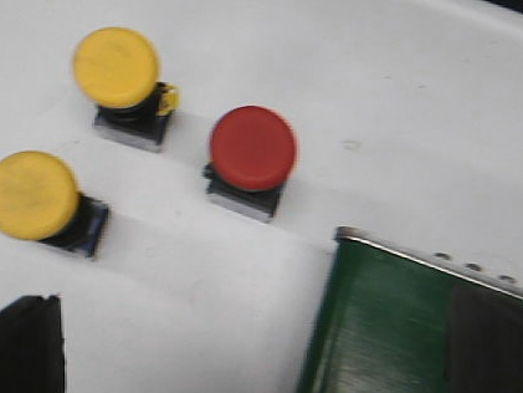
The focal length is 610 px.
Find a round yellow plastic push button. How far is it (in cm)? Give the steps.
Position in the image: (117, 66)
Endpoints: (73, 67), (158, 67)
Size in the image = 158 - 73 = 85 px
True size ≈ 3.6 cm
Distance from the camera = focal length × true size / size in the image = 610 × 3.6 / 85 = 25.8 cm
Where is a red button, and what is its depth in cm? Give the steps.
Position in the image: (251, 143)
Endpoints: (210, 147), (296, 147)
Size in the image = 296 - 210 = 86 px
True size ≈ 3.7 cm
Distance from the camera = focal length × true size / size in the image = 610 × 3.7 / 86 = 26.2 cm
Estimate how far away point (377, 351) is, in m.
0.24
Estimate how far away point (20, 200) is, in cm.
25.0
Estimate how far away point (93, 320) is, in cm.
30.9
